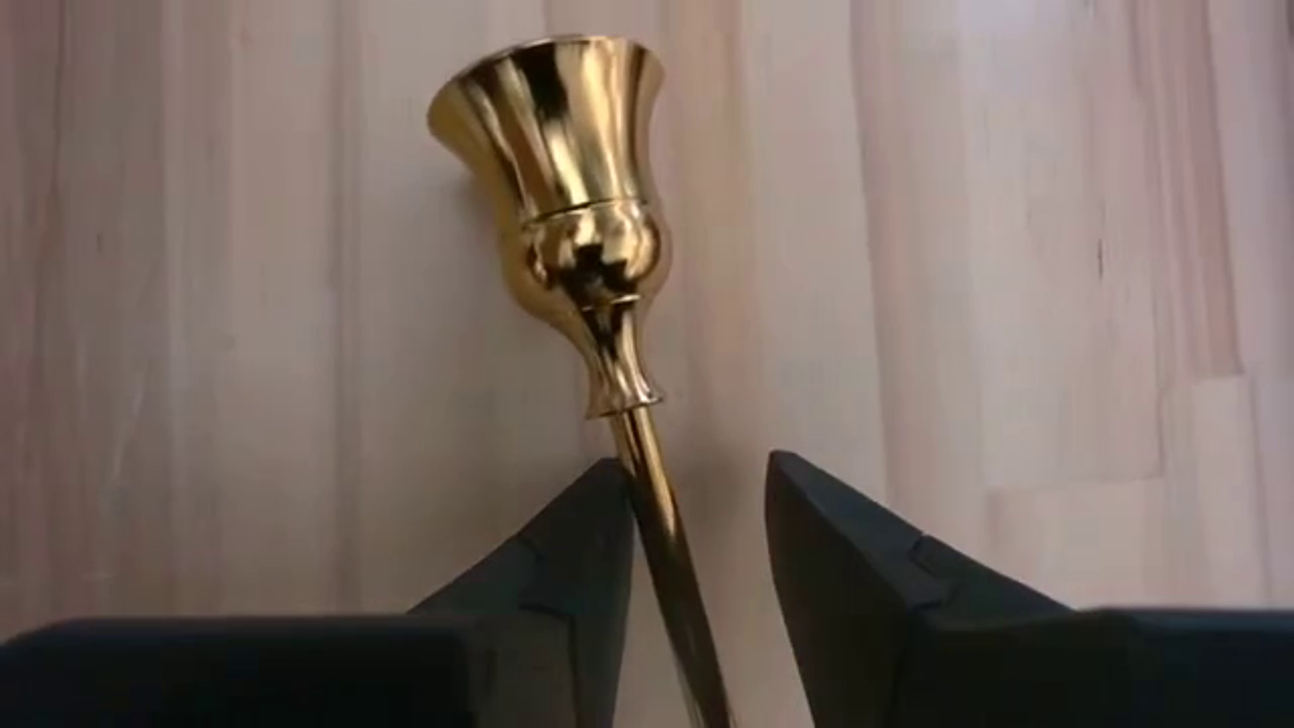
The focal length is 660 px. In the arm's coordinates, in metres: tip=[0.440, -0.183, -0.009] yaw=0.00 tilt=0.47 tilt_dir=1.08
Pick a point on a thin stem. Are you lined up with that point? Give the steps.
Thin stem: at (652, 496)
Where the gripper would land: (699, 478)
Gap right in the picture ≈ -0.013 m
Gap up in the picture ≈ 0.000 m
Picture right, in the arm's axes = (cos(yaw), sin(yaw)) = (cos(0.00), sin(0.00)) = (1.000, 0.000)
Picture up, in the arm's axes = (-sin(yaw), cos(yaw)) = (0.000, 1.000)
Move = gap right × picture right + gap up × picture up = -0.013 × (1.000, 0.000) + 0.000 × (0.000, 1.000) = (-0.013, 0.000) m
Target = tip + move = (0.440, -0.183) + (-0.013, 0.000) = (0.427, -0.183) m
Distance to move = √((-0.013)² + 0.000²) = 0.013 m
Lined up (within 0.02 m)? 0.013 < 0.02, so yes
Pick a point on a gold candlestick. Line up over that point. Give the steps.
Gold candlestick: at (585, 243)
Where the gripper would land: (699, 478)
Gap right in the picture ≈ -0.025 m
Gap up in the picture ≈ 0.032 m
Picture right, in the arm's axes = (cos(yaw), sin(yaw)) = (cos(0.00), sin(0.00)) = (1.000, 0.000)
Picture up, in the arm's axes = (-sin(yaw), cos(yaw)) = (0.000, 1.000)
Move = gap right × picture right + gap up × picture up = -0.025 × (1.000, 0.000) + 0.032 × (0.000, 1.000) = (-0.025, 0.032) m
Target = tip + move = (0.440, -0.183) + (-0.025, 0.032) = (0.415, -0.151) m
Distance to move = √((-0.025)² + 0.032²) = 0.041 m
Lined up before the move (within 0.02 m)? 0.041 ≥ 0.02, so no
